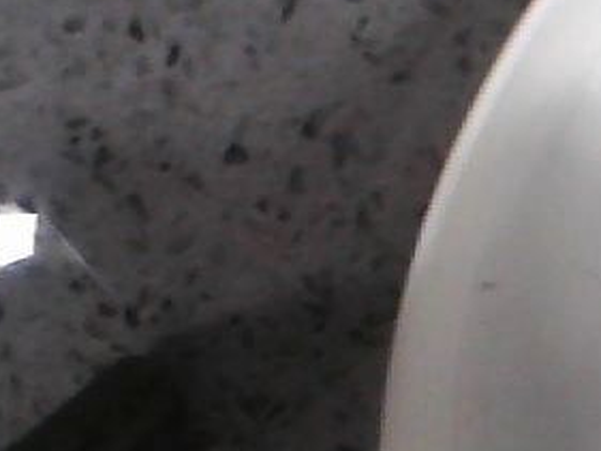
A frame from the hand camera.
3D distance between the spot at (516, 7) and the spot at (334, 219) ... 3 cm
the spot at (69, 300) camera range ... 12 cm
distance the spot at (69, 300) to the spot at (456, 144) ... 5 cm
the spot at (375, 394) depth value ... 12 cm
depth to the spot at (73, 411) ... 11 cm
